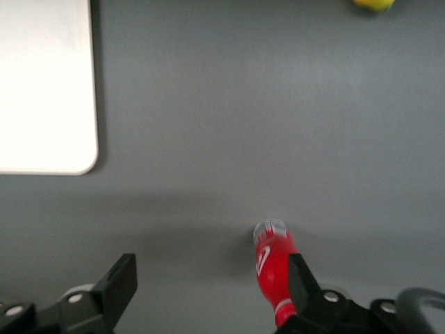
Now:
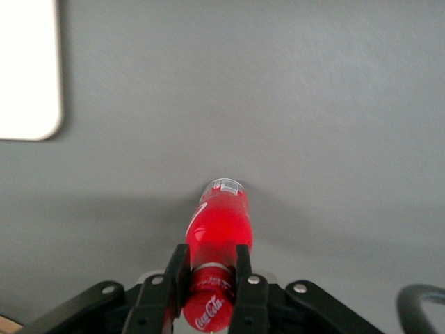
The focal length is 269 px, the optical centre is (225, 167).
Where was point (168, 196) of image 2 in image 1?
[192, 218]
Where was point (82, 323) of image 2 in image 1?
on the gripper
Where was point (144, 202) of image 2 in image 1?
[171, 223]
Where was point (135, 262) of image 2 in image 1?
[165, 275]
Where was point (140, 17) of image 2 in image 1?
[164, 65]
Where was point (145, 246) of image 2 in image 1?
[174, 261]
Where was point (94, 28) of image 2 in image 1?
[124, 76]
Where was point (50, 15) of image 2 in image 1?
[86, 67]
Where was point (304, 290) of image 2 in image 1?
on the gripper
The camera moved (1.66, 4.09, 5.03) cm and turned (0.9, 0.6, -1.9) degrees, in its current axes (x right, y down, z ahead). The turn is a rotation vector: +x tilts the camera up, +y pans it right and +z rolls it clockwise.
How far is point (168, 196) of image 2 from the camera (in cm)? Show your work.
In image 1: (192, 218)
Lens distortion: small
Without the rotation = (192, 218) rotated by (-0.9, -0.6, 1.9) degrees = (187, 221)
Disparity in y = 221 - 196 = 25 px
Pixels from centre = 221 - 167 = 54 px
Depth = (focal length * move down - pixels from centre * move ahead) / disparity = (269 * 4.09 - 54 * 5.03) / 25 = (1100.21 - 271.62) / 25 = 828.59 / 25 = 33.1 cm
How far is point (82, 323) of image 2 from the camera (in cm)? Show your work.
In image 1: it moves with the camera, so can't triangulate
Depth ≈ 8.9 cm
